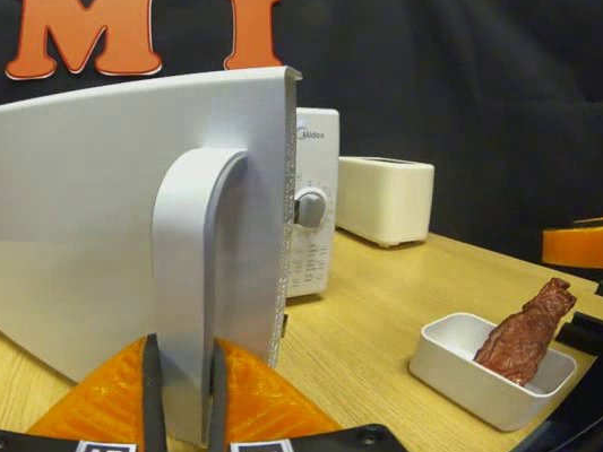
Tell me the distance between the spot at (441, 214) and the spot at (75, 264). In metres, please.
0.86 metres
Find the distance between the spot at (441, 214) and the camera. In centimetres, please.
88 centimetres
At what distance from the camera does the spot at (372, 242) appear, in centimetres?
70 centimetres
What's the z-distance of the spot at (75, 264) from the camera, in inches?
6 inches
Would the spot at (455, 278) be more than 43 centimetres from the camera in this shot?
yes
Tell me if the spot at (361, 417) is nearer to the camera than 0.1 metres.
no
